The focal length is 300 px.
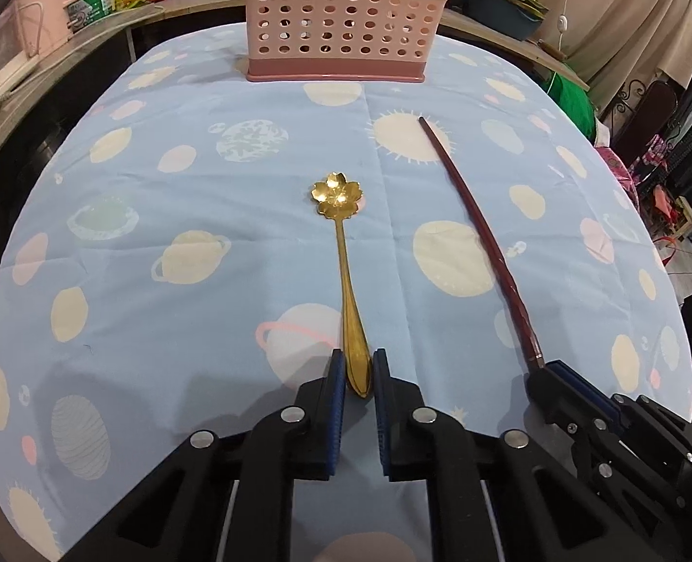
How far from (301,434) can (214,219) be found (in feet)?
0.419

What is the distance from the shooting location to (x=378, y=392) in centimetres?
9.8

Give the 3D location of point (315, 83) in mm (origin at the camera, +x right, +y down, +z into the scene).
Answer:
(-29, -179, 228)

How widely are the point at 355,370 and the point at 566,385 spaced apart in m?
0.102

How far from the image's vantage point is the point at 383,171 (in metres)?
0.186

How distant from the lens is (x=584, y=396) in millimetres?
97

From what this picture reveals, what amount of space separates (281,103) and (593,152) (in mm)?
405

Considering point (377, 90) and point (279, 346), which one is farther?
point (377, 90)

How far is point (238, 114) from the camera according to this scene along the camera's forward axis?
7.93 inches

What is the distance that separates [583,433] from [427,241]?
0.132m

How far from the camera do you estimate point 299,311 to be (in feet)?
0.452

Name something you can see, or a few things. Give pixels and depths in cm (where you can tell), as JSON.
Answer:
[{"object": "bench", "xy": [163, 304], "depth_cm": 13.0}, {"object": "pink perforated caddy", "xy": [340, 18]}, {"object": "gold spoon", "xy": [343, 265], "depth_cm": 15.1}]

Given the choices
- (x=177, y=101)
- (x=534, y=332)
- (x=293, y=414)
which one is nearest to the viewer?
(x=293, y=414)

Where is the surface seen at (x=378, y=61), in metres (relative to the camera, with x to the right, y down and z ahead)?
(0.029, -0.214, 0.234)

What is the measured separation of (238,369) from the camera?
122 millimetres

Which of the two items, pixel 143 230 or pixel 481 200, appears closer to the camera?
pixel 143 230

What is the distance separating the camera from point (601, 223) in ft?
0.657

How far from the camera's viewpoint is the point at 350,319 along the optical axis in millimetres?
138
